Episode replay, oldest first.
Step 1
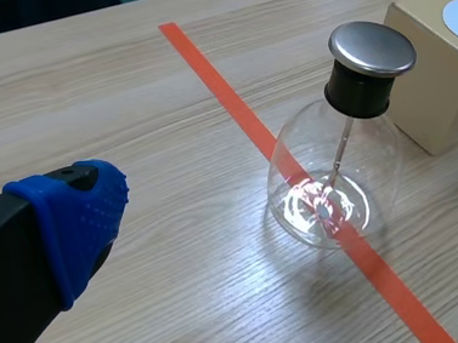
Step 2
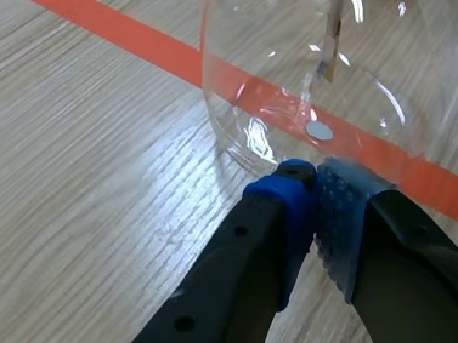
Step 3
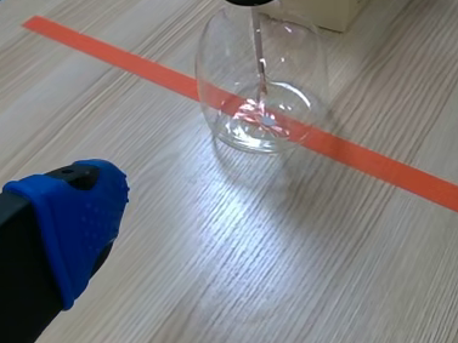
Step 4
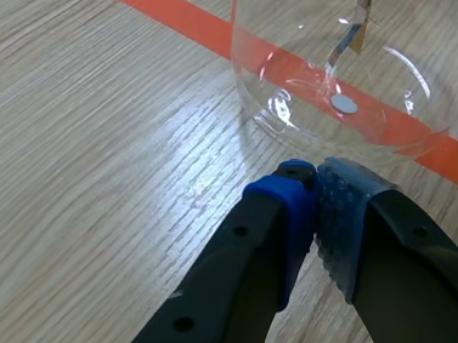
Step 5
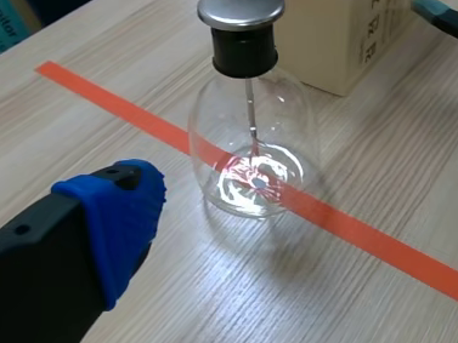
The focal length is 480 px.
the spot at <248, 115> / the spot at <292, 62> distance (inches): 6.2
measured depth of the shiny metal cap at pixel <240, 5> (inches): 10.3
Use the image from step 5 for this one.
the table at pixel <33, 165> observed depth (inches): 16.8
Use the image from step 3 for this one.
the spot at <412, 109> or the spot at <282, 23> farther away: spot at <412, 109>
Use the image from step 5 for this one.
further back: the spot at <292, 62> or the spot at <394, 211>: spot at <292, 62>
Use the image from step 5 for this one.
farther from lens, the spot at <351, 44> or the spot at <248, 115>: spot at <351, 44>
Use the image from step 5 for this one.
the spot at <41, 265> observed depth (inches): 3.3
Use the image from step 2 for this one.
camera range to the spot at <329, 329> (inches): 6.0
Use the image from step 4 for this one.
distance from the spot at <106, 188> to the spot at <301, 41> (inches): 4.3
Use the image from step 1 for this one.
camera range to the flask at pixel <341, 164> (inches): 11.9
